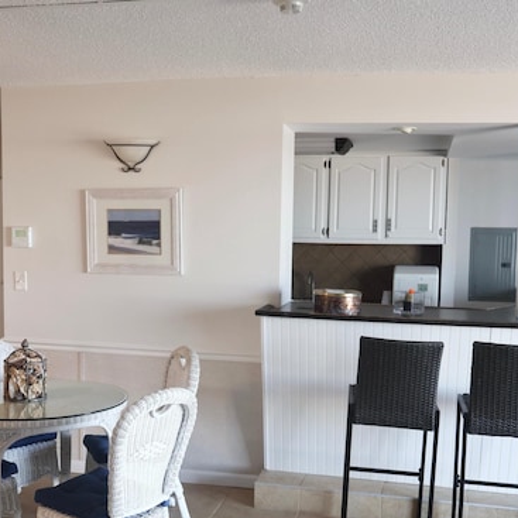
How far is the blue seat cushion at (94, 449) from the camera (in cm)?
344.9
